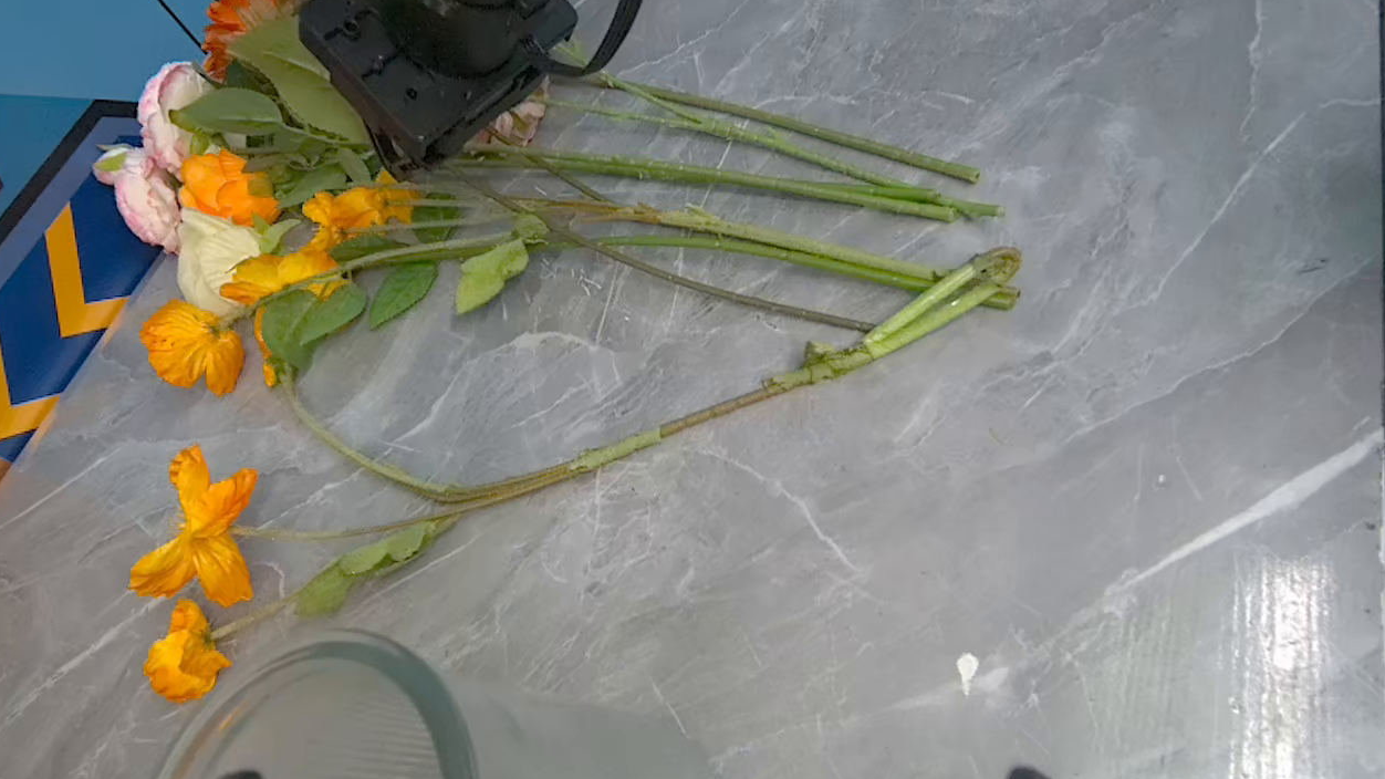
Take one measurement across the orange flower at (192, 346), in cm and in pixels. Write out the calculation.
Physical size ≈ 4.4 cm
Edges: (176, 385), (207, 312)
Size in the image = √((207 - 176)² + (385 - 312)²) = 79 px
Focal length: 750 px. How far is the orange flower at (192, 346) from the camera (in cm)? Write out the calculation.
Distance from the camera = focal length × physical size / size in the image = 750 × 4.4 / 79 = 41.8 cm
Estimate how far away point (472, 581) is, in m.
0.36
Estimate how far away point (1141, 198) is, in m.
0.35
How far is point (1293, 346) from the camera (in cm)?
30.0
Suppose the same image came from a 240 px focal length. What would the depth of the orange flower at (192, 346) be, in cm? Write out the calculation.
Distance from the camera = focal length × physical size / size in the image = 240 × 4.4 / 79 = 13.4 cm
